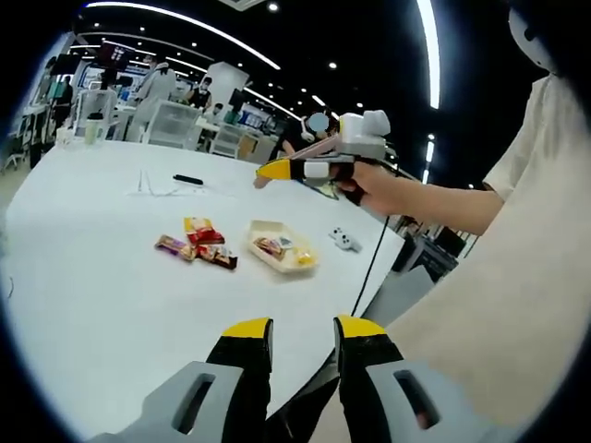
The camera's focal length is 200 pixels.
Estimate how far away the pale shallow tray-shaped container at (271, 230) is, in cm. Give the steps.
Physical size ~ 20.3 cm
Edges: (250, 226), (311, 269)
Size in the image = sqrt((311 - 250)**2 + (269 - 226)**2) = 75 px
Distance from the camera = focal length * physical size / size in the image = 200 * 20.3 / 75 = 54.1 cm
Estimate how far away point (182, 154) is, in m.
0.84
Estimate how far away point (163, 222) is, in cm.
37.2
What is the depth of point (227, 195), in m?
0.68
